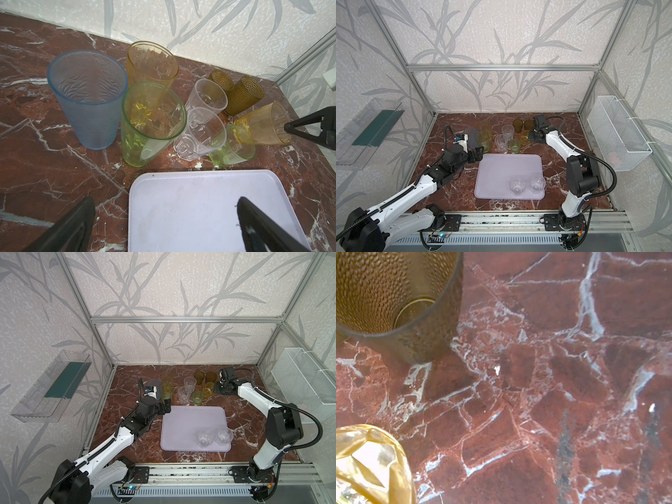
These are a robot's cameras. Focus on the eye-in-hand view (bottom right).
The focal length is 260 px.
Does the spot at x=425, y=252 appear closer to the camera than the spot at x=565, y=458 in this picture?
yes
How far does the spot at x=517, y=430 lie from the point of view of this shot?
Roughly 0.206 meters.
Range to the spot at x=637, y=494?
0.206 meters or so.
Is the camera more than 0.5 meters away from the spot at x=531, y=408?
no
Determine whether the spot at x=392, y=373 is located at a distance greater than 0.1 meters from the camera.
yes
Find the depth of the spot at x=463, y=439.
The camera is 0.201 meters from the spot at x=463, y=439.
